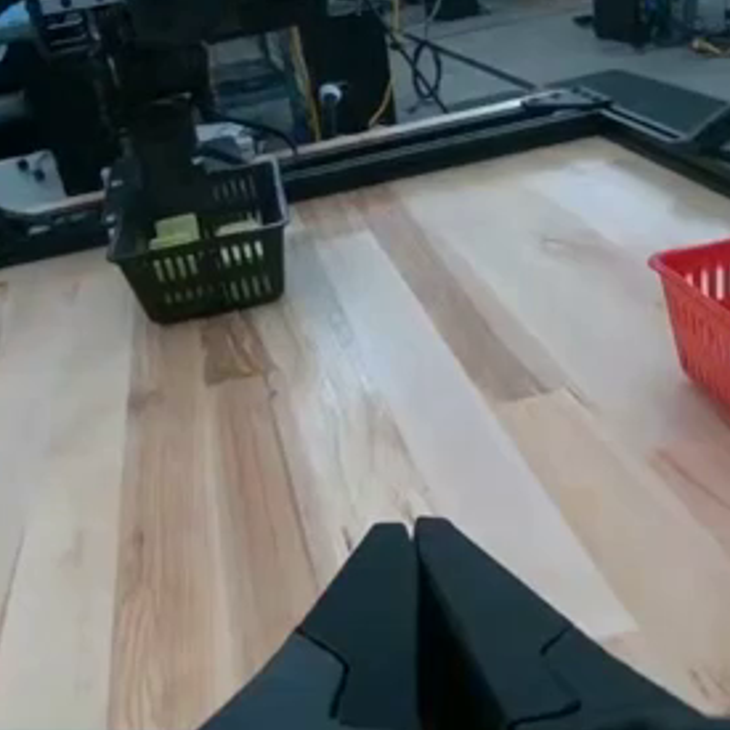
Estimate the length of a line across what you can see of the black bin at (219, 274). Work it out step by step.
True span ≈ 10.6 cm
Opposite edges: (114, 265), (285, 227)
Apparent span = √((285 − 114)² + (265 − 227)²) = 175 px
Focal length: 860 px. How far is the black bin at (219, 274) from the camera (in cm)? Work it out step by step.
Depth = focal length × true span ÷ apparent span = 860 × 10.6 ÷ 175 = 52.1 cm
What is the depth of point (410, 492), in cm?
35.8
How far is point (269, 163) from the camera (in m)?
0.63
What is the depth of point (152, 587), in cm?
33.6
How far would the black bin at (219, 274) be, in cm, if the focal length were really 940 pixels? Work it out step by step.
Depth = focal length × true span ÷ apparent span = 940 × 10.6 ÷ 175 = 56.9 cm
